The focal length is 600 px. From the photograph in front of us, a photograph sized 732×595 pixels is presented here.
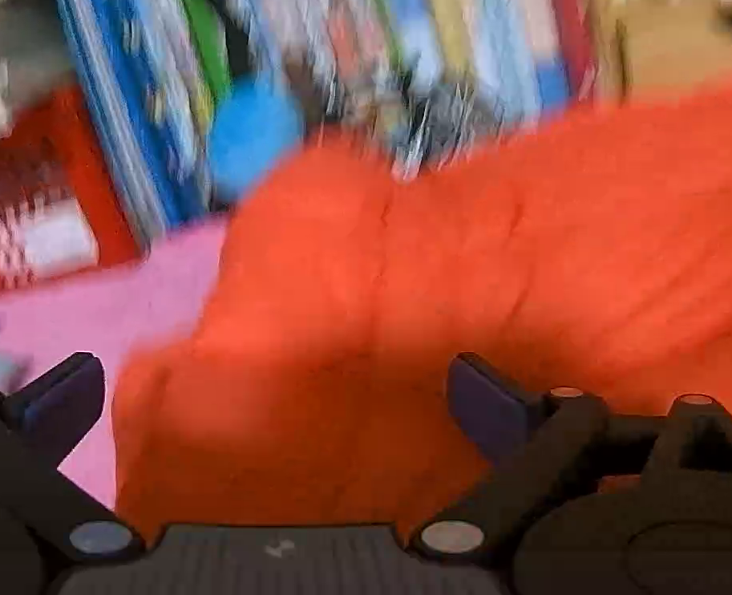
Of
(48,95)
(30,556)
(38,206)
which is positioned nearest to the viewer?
(30,556)

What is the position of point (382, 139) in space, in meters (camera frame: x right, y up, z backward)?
(0.013, 0.112, -0.418)

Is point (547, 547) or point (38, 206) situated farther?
point (38, 206)

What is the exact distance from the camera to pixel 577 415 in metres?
0.10

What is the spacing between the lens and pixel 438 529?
6.7cm

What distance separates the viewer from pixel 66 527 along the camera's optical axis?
6.0cm

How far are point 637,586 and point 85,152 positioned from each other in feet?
1.33

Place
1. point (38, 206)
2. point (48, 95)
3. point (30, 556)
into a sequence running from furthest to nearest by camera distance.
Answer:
point (38, 206), point (48, 95), point (30, 556)

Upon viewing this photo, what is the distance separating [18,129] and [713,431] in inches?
16.71

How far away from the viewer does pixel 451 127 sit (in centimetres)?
40.6

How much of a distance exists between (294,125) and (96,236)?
0.17 m

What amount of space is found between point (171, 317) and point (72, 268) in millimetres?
136

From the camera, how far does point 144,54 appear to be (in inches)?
14.10

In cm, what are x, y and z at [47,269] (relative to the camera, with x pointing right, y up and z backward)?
(-24.4, 1.7, -41.7)

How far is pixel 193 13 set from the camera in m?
0.35

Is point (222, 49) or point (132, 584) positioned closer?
point (132, 584)

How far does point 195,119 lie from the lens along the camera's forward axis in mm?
386

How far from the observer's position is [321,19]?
1.261 ft

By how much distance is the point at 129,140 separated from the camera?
38.5cm

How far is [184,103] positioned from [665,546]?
0.39m

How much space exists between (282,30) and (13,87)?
0.612 ft

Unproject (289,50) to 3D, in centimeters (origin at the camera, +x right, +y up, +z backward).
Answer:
(-5.0, 17.1, -38.9)

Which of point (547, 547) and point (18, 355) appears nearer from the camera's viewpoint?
point (547, 547)
